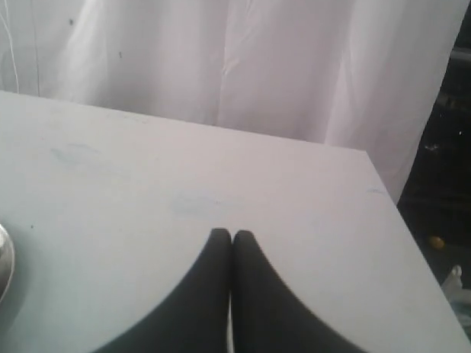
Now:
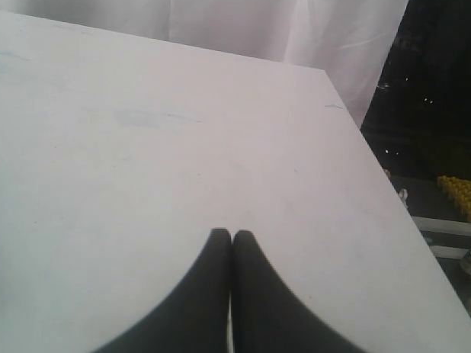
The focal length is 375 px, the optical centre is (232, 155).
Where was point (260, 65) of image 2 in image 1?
[302, 146]
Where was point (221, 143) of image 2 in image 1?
[265, 232]
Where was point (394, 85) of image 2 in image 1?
[443, 147]
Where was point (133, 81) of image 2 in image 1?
[186, 167]
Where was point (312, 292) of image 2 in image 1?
out of view
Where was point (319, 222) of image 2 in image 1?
[363, 321]
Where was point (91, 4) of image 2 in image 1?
[151, 95]
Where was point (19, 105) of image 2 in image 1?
[89, 195]
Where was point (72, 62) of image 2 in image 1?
[133, 150]
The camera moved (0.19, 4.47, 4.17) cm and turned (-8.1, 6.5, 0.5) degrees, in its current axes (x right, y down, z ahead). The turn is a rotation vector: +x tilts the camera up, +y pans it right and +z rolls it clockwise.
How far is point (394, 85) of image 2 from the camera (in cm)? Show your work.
In image 1: (443, 147)
Lens distortion: small
Without the rotation = (443, 147) rotated by (8.1, -6.5, -0.5) degrees = (392, 94)
Disparity in y = 94 - 85 = 9 px, too small to triangulate
Depth by eye ≈ 219.4 cm
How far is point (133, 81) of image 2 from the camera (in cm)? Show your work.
In image 1: (186, 167)
Lens distortion: small
Without the rotation = (186, 167) rotated by (8.1, -6.5, -0.5) degrees = (141, 114)
Disparity in y = 114 - 81 = 33 px
Pixels from centre = 114 - 155 = -41 px
Depth = (focal length · move down - pixels from centre · move ahead) / disparity = (375 · 4.47 - (-41) · 4.17) / 33 = (1676.25 - (-170.97)) / 33 = 1847.22 / 33 = 56.0 cm
